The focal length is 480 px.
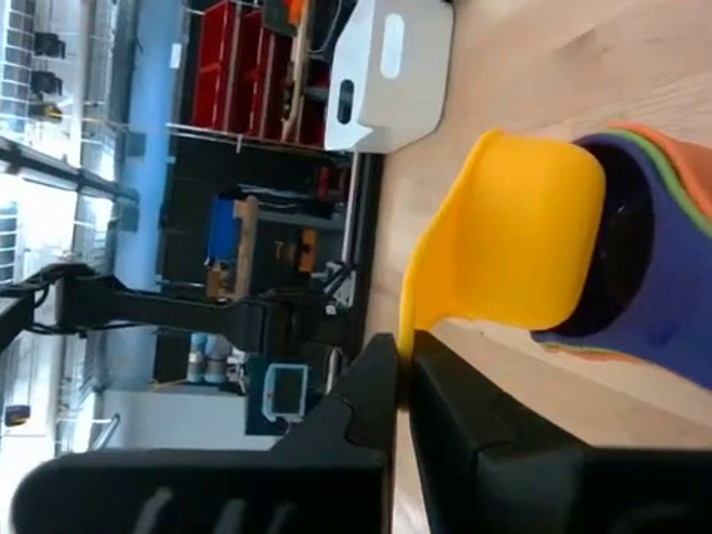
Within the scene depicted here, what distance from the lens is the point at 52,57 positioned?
3.964 meters

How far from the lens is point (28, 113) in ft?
12.095

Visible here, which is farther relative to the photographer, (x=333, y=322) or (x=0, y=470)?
(x=0, y=470)

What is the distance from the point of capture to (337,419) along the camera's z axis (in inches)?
2.59

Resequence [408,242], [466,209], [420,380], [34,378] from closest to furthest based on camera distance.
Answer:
[420,380], [466,209], [408,242], [34,378]

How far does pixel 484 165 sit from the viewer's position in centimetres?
12.2

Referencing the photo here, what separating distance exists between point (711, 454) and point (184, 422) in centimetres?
547.7

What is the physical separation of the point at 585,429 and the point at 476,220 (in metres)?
0.174

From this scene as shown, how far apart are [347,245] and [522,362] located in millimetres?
428

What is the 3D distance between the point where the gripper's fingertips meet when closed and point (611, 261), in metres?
0.066

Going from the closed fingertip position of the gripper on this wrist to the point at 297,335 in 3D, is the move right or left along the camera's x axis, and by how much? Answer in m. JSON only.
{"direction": "left", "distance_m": 0.086}

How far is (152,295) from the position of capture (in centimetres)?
62.2

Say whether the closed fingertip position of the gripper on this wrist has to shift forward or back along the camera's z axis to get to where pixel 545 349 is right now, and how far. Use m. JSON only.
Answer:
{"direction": "forward", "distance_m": 0.169}

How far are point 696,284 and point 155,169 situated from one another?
4.815 m

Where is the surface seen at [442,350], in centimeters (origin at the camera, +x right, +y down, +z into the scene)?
(1.7, 1.6, 9.4)

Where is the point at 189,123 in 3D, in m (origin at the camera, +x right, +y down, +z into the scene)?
(-1.539, -1.318, 4.399)

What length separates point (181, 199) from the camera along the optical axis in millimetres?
4497

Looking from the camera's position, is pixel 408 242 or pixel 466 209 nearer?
pixel 466 209

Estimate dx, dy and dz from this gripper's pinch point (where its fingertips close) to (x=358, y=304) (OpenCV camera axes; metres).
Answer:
(-0.006, 0.031, 0.527)

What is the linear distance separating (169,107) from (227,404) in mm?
2992

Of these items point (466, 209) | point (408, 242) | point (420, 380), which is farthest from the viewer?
point (408, 242)

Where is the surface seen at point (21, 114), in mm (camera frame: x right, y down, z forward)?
(-2519, -1144, 3550)

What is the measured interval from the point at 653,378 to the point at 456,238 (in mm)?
144

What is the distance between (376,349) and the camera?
0.307ft

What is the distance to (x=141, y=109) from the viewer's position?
435.4 centimetres

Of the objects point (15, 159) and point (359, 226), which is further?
point (15, 159)

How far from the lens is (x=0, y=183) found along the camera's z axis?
3540mm
